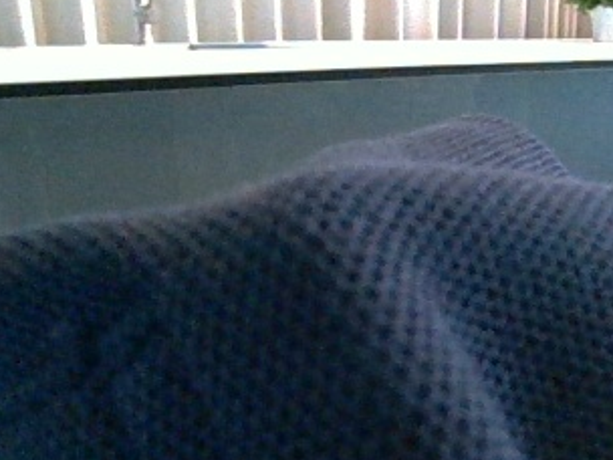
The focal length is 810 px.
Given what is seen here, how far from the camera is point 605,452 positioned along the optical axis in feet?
0.198

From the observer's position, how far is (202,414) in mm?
62

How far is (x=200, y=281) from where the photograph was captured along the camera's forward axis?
63mm

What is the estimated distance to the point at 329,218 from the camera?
2.42 inches

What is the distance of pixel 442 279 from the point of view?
62mm

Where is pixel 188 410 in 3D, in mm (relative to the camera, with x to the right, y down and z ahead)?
(-9, 14, 62)

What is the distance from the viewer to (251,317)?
0.199 ft

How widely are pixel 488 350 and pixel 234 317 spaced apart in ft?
0.065

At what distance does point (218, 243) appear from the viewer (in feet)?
0.206

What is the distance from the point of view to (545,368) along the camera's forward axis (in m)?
0.062

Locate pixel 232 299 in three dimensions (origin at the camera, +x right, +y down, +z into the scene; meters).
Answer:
(-0.005, 0.005, 0.061)

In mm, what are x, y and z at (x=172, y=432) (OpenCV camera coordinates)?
(-10, 16, 62)

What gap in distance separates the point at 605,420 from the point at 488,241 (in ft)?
0.056

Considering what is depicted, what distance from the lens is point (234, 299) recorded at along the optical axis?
61 millimetres
